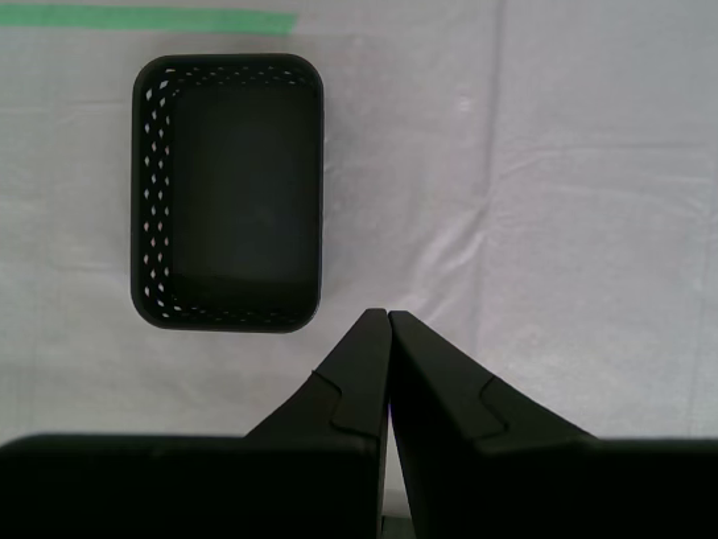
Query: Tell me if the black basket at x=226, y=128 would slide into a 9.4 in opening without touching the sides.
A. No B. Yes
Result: B
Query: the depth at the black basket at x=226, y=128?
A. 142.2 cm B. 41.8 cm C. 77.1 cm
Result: B
